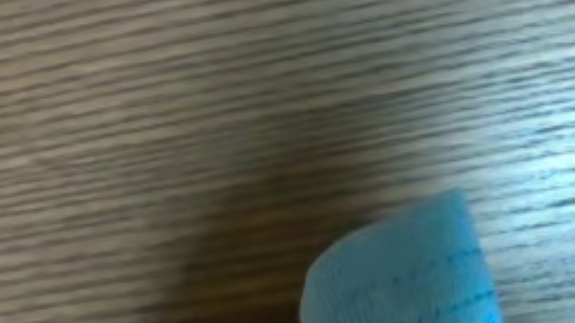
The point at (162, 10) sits 174 mm from the camera.
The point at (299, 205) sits 167 mm from the camera.
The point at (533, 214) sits 156 mm from the camera.
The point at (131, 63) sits 175 mm from the camera.
